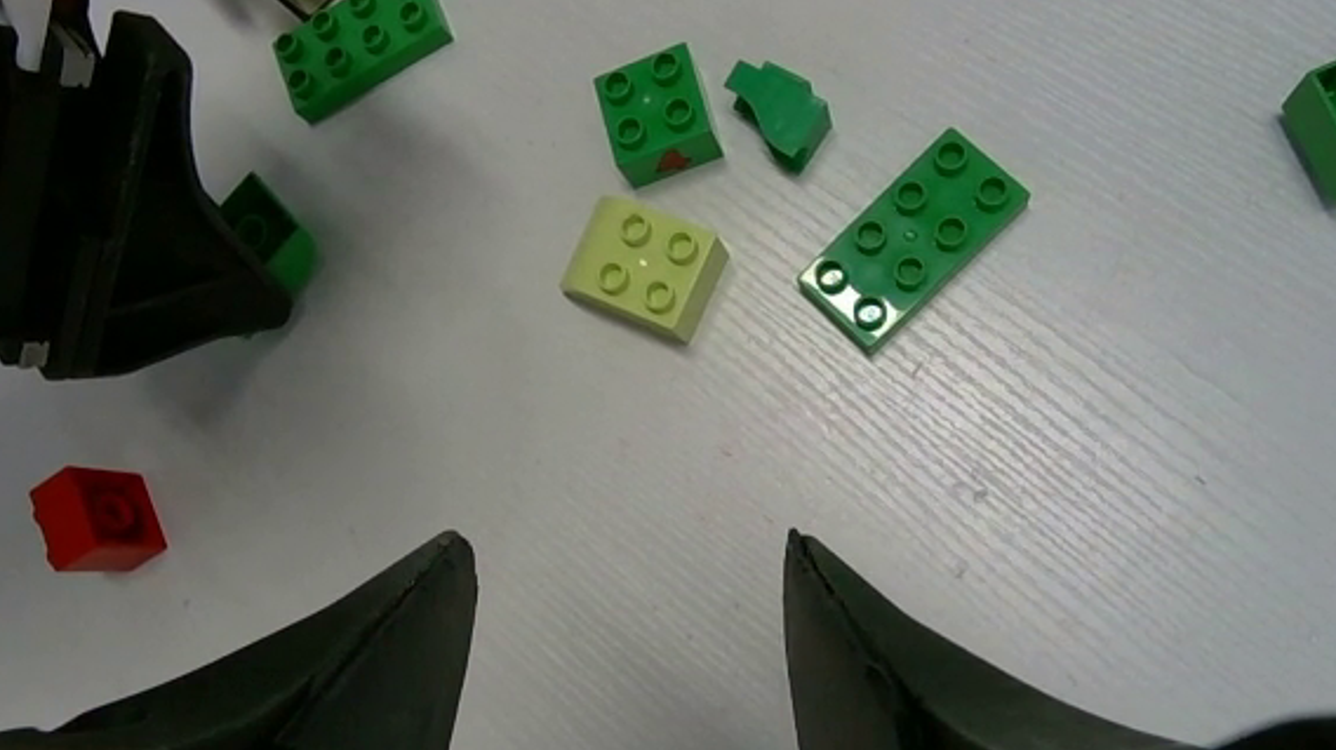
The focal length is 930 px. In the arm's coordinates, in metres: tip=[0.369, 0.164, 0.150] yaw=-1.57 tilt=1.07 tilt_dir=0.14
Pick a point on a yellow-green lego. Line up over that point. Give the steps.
Yellow-green lego: at (648, 264)
Spot straight below the gripper: (759, 580)
Gap right in the picture ≈ -0.029 m
Gap up in the picture ≈ 0.094 m
Picture right, in the arm's axes = (cos(yaw), sin(yaw)) = (cos(-1.57), sin(-1.57)) = (0.001, -1.000)
Picture up, in the arm's axes = (-sin(yaw), cos(yaw)) = (1.000, 0.001)
Move = gap right × picture right + gap up × picture up = -0.029 × (0.001, -1.000) + 0.094 × (1.000, 0.001) = (0.094, 0.029) m
New position = tip + move = (0.369, 0.164) + (0.094, 0.029) = (0.463, 0.193) m
Distance to move = √(0.094² + 0.029²) = 0.098 m
Lined up already (within 0.02 m)? 0.098 ≥ 0.02, so no
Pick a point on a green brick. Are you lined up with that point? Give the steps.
Green brick: at (956, 198)
Spot straight below the gripper: (759, 580)
Gap right in the picture ≈ 0.061 m
Gap up in the picture ≈ 0.110 m
Picture right, in the arm's axes = (cos(yaw), sin(yaw)) = (cos(-1.57), sin(-1.57)) = (0.001, -1.000)
Picture up, in the arm's axes = (-sin(yaw), cos(yaw)) = (1.000, 0.001)
Move = gap right × picture right + gap up × picture up = 0.061 × (0.001, -1.000) + 0.110 × (1.000, 0.001) = (0.110, -0.061) m
New position = tip + move = (0.369, 0.164) + (0.110, -0.061) = (0.479, 0.103) m
Distance to move = √(0.110² + (-0.061)²) = 0.126 m
Lined up (within 0.02 m)? 0.126 ≥ 0.02, so no
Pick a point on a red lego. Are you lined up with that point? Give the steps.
Red lego: at (97, 520)
Spot straight below the gripper: (759, 580)
Gap right in the picture ≈ -0.224 m
Gap up in the picture ≈ 0.020 m
Picture right, in the arm's axes = (cos(yaw), sin(yaw)) = (cos(-1.57), sin(-1.57)) = (0.001, -1.000)
Picture up, in the arm's axes = (-sin(yaw), cos(yaw)) = (1.000, 0.001)
Move = gap right × picture right + gap up × picture up = -0.224 × (0.001, -1.000) + 0.020 × (1.000, 0.001) = (0.020, 0.224) m
New position = tip + move = (0.369, 0.164) + (0.020, 0.224) = (0.389, 0.388) m
Distance to move = √(0.020² + 0.224²) = 0.225 m
Lined up (within 0.02 m)? 0.225 ≥ 0.02, so no
